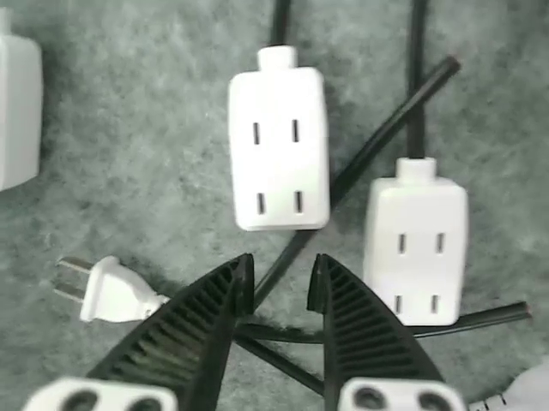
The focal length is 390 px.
### What's the depth to the loose plug at pixel [107, 287]?
Options: 16 centimetres | 24 centimetres
16 centimetres

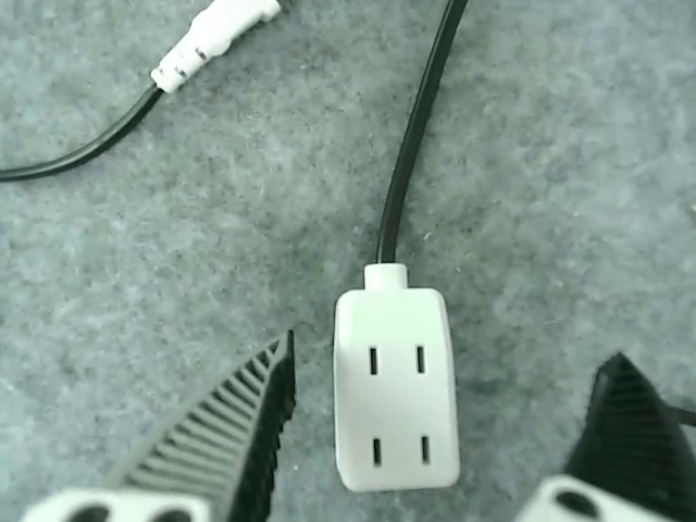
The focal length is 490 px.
### What's the depth to the white outlet socket at pixel [394, 385]?
Options: 18 centimetres | 11 centimetres
11 centimetres

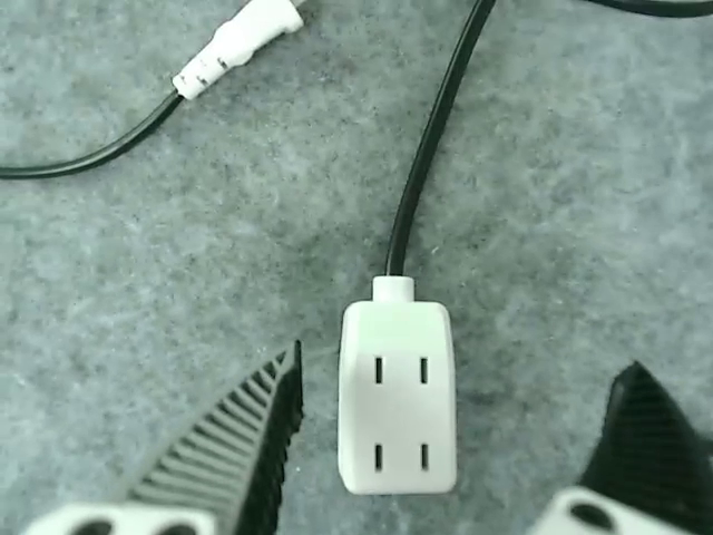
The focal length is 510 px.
### What's the depth to the white outlet block at pixel [396, 396]?
Options: 8 centimetres | 12 centimetres
12 centimetres

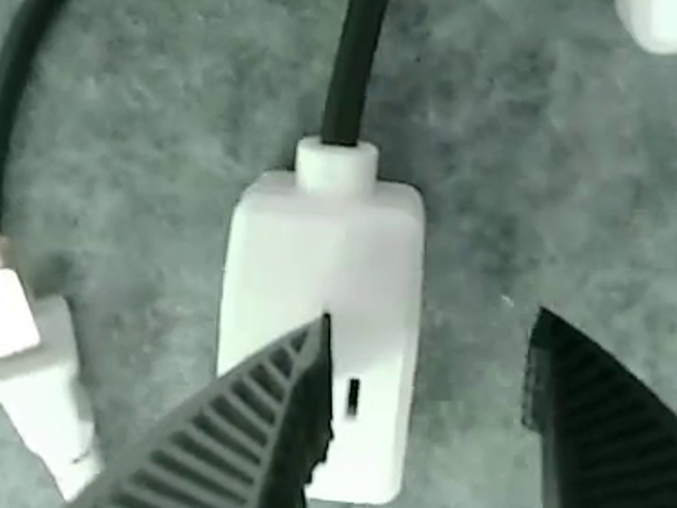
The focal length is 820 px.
### What's the depth to the outlet block at pixel [325, 253]?
Options: 8 centimetres | 12 centimetres
12 centimetres

